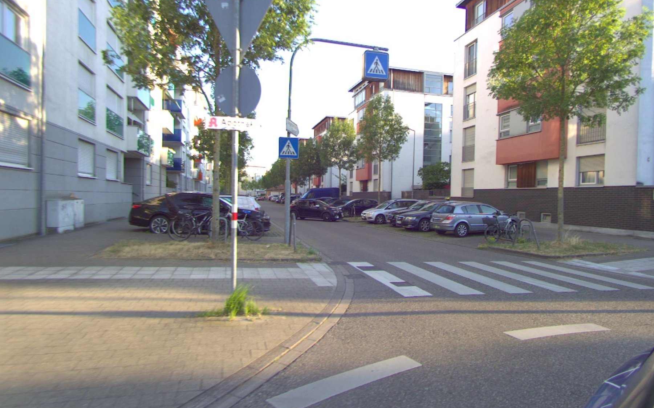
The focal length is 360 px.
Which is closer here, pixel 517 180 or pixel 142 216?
pixel 142 216

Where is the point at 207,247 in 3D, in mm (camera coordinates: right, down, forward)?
(-2869, 1018, 8694)

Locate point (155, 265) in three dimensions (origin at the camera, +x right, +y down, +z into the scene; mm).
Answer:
(-3266, 1128, 6876)

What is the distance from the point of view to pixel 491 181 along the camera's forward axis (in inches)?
955

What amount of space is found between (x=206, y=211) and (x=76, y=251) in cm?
334

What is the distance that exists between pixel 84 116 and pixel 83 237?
595 centimetres

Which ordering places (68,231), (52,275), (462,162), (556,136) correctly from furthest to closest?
(462,162), (556,136), (68,231), (52,275)

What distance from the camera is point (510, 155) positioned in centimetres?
2007

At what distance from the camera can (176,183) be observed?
35947 mm

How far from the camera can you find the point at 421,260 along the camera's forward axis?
890 centimetres

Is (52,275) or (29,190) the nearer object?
(52,275)

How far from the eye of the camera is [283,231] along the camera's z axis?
15.1 meters

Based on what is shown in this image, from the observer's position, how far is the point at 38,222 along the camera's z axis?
1064 centimetres

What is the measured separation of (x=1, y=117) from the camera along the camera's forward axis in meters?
9.13

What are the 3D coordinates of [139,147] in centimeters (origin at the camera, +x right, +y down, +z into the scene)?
(-1046, -302, 2006)

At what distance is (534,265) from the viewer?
8994mm

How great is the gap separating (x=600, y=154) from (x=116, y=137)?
22402 millimetres

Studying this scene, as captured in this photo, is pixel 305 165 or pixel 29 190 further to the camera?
pixel 305 165

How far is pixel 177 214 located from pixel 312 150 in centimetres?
3953

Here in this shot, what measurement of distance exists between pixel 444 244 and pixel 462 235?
124 inches

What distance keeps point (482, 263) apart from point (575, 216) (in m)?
11.2

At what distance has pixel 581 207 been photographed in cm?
1662

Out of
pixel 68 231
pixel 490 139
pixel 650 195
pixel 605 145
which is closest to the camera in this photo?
pixel 68 231
